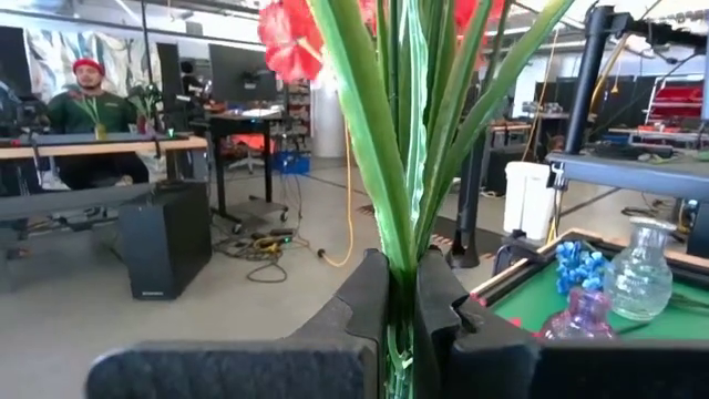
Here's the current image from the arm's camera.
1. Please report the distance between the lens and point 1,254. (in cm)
213.3 cm.
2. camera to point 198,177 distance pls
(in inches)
105.6 in.
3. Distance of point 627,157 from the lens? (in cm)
95.3 cm.
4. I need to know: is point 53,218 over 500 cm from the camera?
No.
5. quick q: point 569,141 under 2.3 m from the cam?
Yes.
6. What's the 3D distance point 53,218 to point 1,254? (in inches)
13.9 in.
